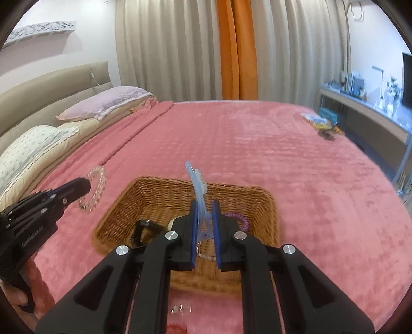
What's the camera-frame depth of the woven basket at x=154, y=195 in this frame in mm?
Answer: 326 mm
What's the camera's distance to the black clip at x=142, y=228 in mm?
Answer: 238 mm
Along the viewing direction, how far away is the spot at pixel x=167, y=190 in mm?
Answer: 316 mm
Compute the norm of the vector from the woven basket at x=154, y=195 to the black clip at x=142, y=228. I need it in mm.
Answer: 98 mm
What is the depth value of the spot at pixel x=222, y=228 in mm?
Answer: 91 mm
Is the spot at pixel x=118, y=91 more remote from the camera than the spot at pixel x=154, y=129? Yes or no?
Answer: yes
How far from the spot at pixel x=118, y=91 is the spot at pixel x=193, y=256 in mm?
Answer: 1242 mm
